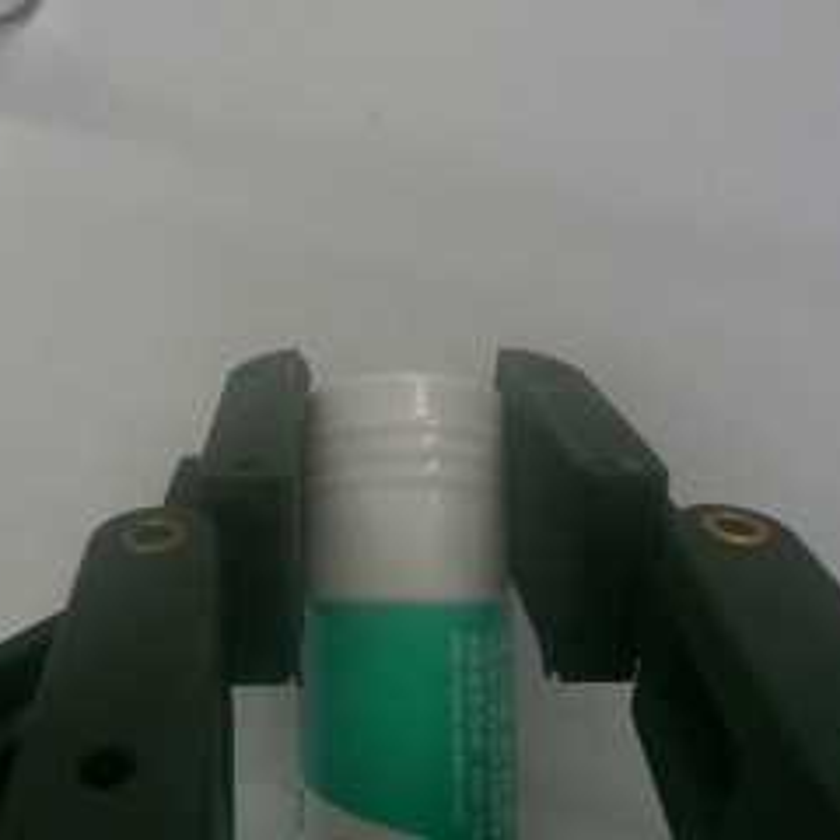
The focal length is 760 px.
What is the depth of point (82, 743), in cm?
4.9
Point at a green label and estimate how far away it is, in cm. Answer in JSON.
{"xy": [404, 698], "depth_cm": 8.4}
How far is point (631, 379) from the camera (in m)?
0.131
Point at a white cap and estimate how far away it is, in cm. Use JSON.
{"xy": [404, 463], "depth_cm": 9.0}
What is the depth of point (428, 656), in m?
0.085
